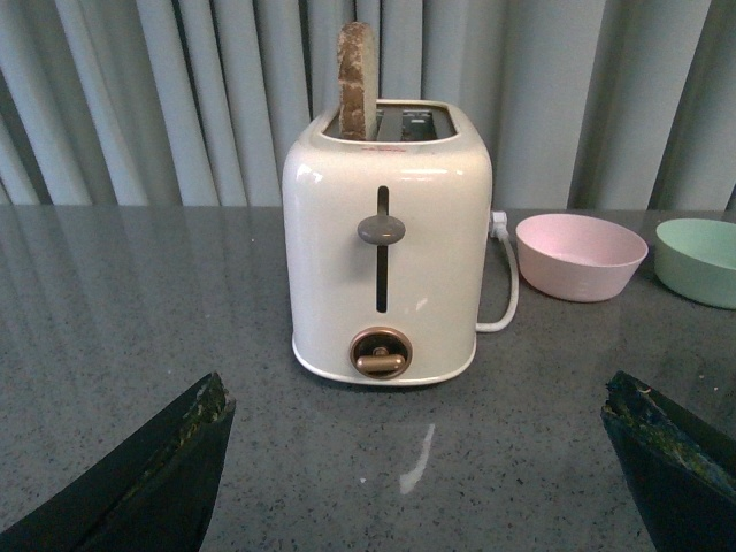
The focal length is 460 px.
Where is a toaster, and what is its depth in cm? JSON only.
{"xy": [386, 215], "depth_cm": 24.1}
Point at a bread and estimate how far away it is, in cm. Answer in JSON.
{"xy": [357, 45], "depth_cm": 29.0}
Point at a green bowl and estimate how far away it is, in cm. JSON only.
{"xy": [706, 284], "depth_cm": 39.7}
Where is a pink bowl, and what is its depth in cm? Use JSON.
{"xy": [579, 252], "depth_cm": 48.2}
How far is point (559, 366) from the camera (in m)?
0.34
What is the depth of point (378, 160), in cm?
24.0
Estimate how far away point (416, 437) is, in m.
0.28
